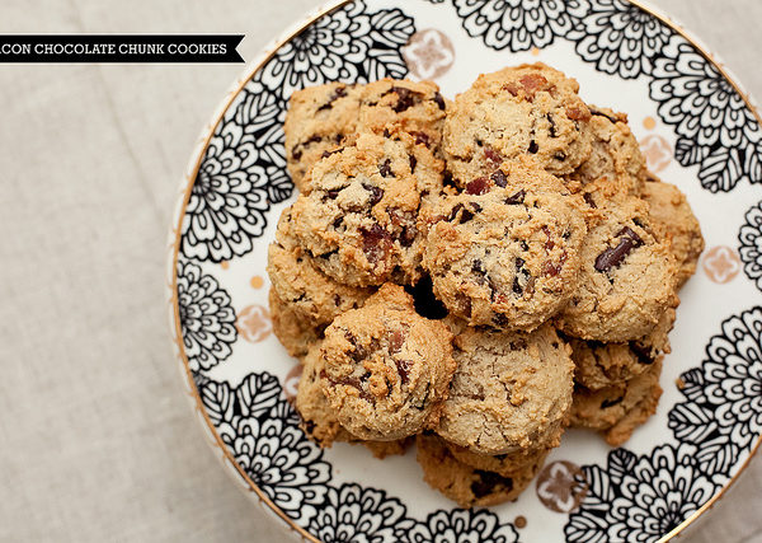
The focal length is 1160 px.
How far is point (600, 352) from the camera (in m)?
0.47
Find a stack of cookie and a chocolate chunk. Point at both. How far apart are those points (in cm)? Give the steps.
Stack of cookie: pixel (474, 274), depth ≈ 42.6 cm
Chocolate chunk: pixel (617, 251), depth ≈ 44.6 cm
Gap across the image ≈ 5.7 cm
Depth gap = 44.6 − 42.6 = 2.0 cm
Total distance = √(gap across the image² + depth gap²) = √(5.7² + 2.0²) = 6.0 cm
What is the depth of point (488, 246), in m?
0.43
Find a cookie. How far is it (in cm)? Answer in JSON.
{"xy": [507, 248], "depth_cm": 42.3}
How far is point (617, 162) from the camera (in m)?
0.47
